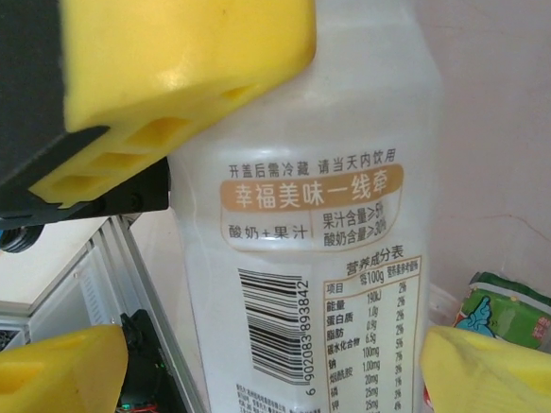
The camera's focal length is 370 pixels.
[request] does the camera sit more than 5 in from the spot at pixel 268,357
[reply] nope
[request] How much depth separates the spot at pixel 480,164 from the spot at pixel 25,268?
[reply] about 11 in
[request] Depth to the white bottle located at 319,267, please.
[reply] about 3 in
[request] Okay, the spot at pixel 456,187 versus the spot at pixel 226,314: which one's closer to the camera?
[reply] the spot at pixel 226,314
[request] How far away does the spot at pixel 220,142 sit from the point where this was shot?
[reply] about 3 in
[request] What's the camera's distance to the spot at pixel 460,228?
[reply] about 15 in
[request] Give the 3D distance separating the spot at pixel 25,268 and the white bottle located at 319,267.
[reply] about 30 in
